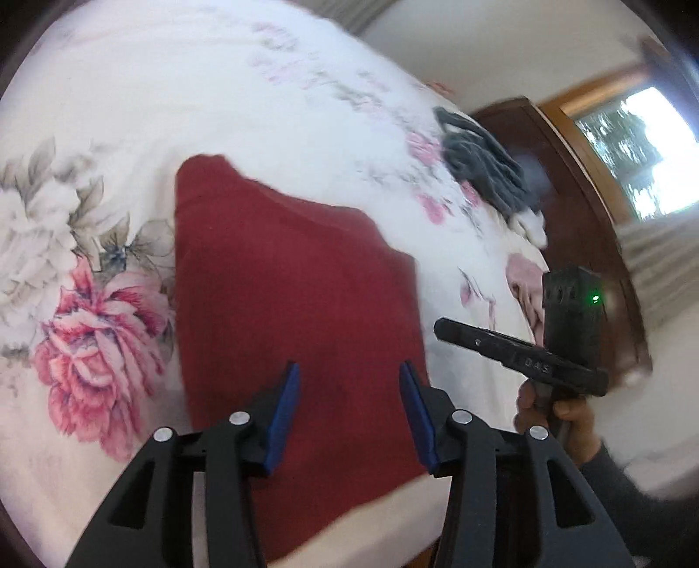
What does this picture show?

A black gripper is positioned over a piece of red cloth on a bed, while a person holds a second black device at the right.

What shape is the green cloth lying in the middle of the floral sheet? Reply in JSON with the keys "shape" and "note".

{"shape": "roughly rectangular, with an uneven top edge", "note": "The cloth is dark red, not green."}

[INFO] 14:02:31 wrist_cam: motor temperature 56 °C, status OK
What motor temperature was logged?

56 °C

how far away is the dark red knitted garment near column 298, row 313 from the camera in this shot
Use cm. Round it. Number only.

19

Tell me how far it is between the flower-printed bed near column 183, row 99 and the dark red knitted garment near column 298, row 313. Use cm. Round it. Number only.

30

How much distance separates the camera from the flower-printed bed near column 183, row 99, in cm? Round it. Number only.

21

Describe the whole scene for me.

A piece of dark red fabric is spread out on a bed with a white sheet printed with pink and grey flowers, and a black gripper reaches in from the bottom. On the right, a hand holds another black device with a small green light. Behind it are some crumpled cloths, a dark wooden bed end and a bright window.

